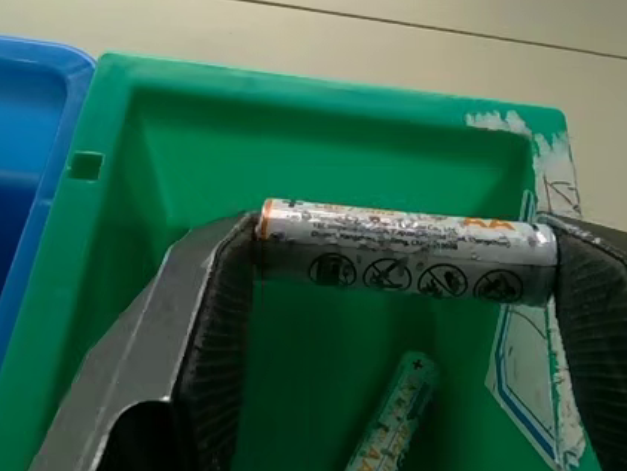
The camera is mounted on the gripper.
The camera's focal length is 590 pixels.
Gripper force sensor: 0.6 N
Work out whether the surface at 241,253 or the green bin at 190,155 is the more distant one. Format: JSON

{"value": "green bin at 190,155"}

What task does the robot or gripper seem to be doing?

Picking up or sorting batteries

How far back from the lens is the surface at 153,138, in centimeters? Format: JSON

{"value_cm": 15.0}

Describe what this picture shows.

A dark gripper holds a worn silver battery by its ends above a green plastic bin with another battery inside, next to a blue bin on a pale surface.

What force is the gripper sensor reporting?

0.6 N

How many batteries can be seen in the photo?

Two batteries

